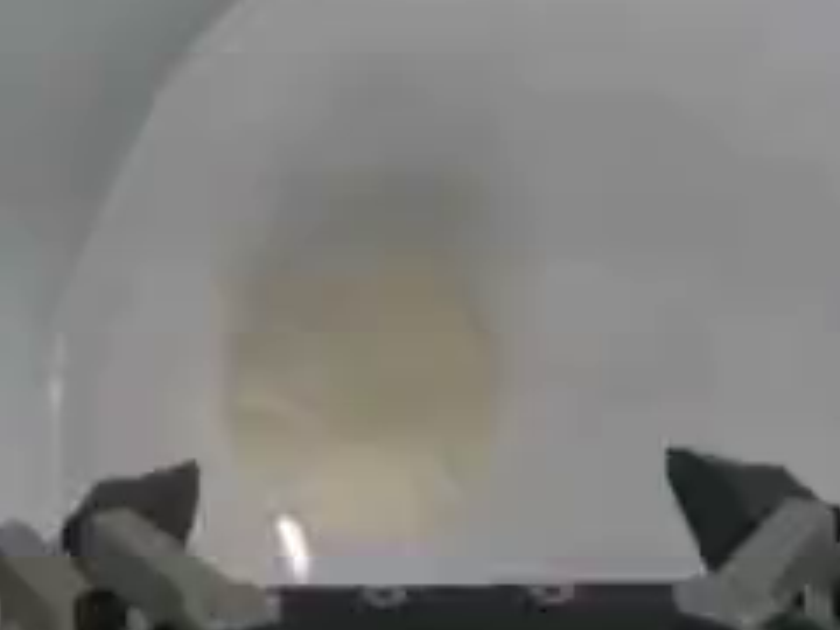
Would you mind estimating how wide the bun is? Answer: approx. 3.0 in
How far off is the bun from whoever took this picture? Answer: approx. 12.8 in
